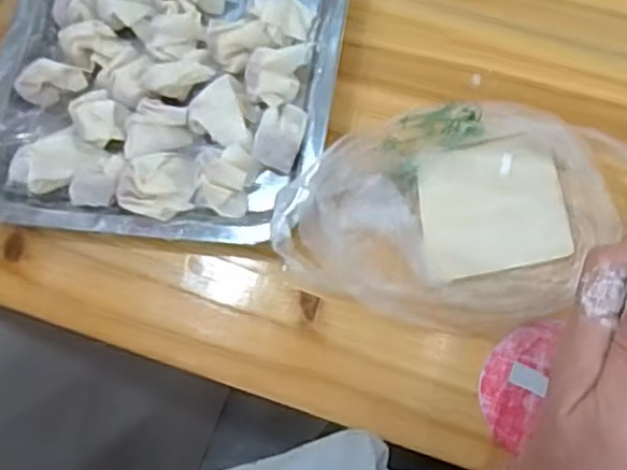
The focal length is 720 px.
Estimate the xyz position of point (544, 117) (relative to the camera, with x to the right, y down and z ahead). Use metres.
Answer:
(0.126, -0.064, 0.378)

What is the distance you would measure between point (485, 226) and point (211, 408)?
78.0 centimetres

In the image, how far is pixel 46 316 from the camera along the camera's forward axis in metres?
0.458

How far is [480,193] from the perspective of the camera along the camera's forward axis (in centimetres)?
40.3

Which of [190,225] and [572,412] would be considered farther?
[190,225]

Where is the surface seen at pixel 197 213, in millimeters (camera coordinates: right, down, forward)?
(-63, -13, 438)

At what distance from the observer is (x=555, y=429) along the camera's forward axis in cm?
27.1

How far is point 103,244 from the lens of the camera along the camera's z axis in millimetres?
455

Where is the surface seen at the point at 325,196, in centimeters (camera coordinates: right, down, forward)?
(0.8, -2.1, 40.4)

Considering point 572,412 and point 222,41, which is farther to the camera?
point 222,41

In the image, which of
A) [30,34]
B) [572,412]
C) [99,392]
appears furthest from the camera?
[99,392]

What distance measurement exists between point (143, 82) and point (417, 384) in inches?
9.44

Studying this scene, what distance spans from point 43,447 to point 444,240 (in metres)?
0.477

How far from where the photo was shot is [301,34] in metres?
0.447

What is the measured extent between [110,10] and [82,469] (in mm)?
493

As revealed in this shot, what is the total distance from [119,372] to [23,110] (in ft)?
1.258

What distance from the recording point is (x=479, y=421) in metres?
0.374

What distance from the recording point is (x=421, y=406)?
0.386m

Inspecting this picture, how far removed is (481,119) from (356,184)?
3.10 inches

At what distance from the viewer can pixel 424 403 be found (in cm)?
38.5

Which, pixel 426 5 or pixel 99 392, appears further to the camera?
pixel 99 392

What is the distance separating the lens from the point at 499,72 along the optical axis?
42.6 cm

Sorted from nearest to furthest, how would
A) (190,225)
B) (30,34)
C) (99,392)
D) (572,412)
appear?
(572,412), (190,225), (30,34), (99,392)
